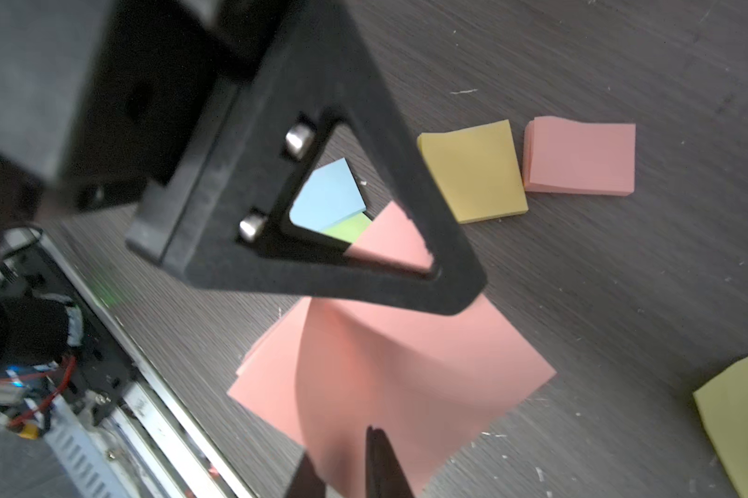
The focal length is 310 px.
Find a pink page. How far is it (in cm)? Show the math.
Pixel: (579, 155)
Opposite edges: (577, 193), (580, 122)
Size in pixels = √((580 - 577)² + (193 - 122)²) = 71 px
Physical size ≈ 5.1 cm
Distance from the camera = focal length · physical size / size in pixels = 310 · 5.1 / 71 = 22.3 cm
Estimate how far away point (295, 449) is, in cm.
27.1
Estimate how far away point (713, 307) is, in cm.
22.2
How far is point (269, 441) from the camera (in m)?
0.28
